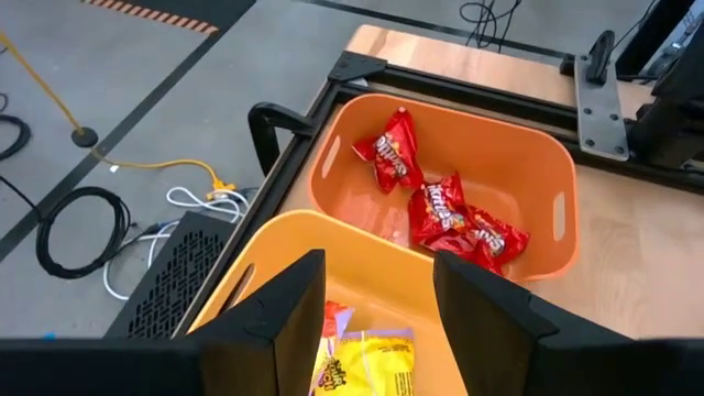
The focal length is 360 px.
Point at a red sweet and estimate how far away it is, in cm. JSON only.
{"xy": [389, 149], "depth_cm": 33.9}
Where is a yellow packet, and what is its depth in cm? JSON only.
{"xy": [367, 370], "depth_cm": 25.1}
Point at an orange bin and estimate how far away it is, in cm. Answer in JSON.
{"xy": [512, 163], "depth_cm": 34.2}
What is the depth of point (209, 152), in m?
1.554
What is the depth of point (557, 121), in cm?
41.9
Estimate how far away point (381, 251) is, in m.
0.253
